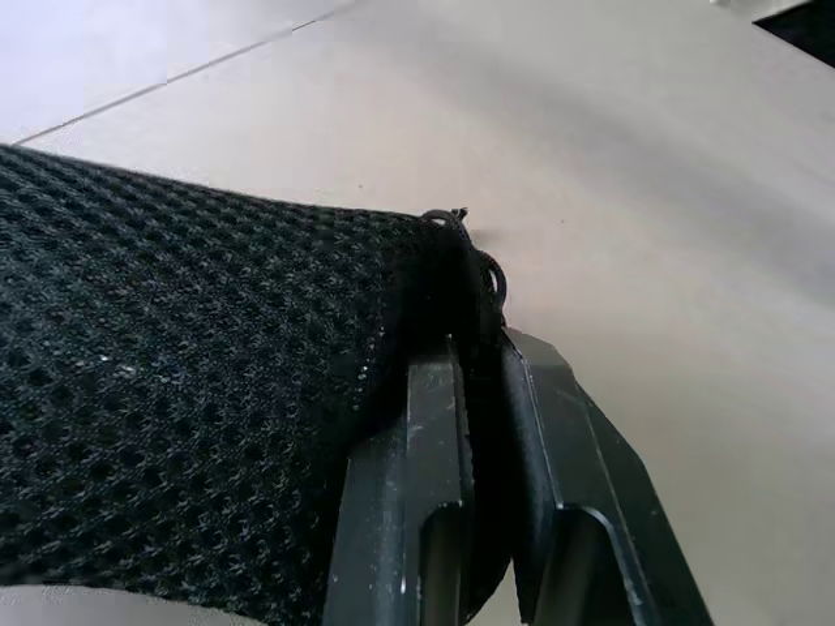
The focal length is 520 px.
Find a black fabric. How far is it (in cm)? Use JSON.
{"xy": [206, 342], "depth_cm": 7.0}
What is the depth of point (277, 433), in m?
0.064
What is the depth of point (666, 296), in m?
0.183
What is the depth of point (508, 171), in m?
0.206
